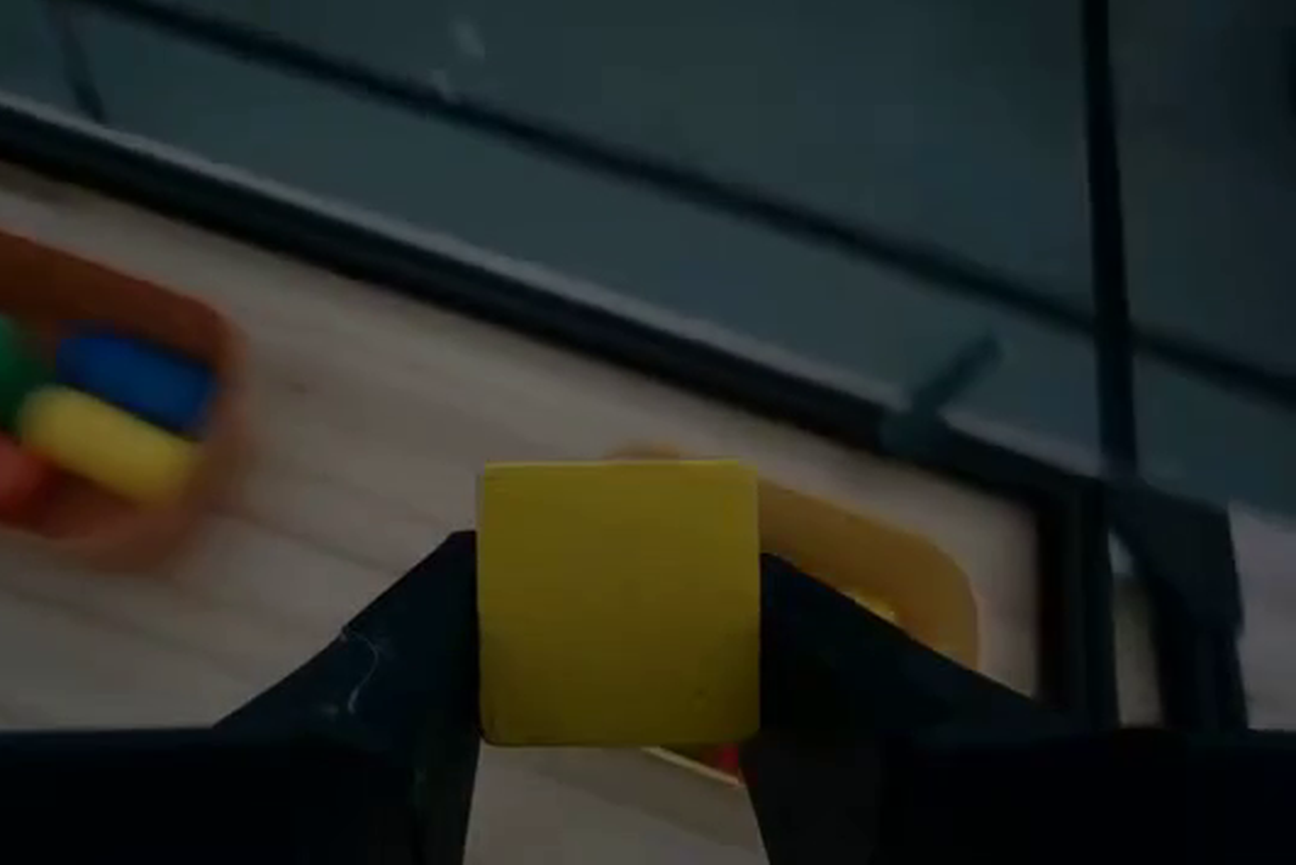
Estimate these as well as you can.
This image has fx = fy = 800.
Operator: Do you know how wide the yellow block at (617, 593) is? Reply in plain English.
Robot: The real-world width of the yellow block at (617, 593) is close to 3.0 centimeters.
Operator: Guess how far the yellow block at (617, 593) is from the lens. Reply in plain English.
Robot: Looking through the camera, the yellow block at (617, 593) is about 8.5 centimeters away.
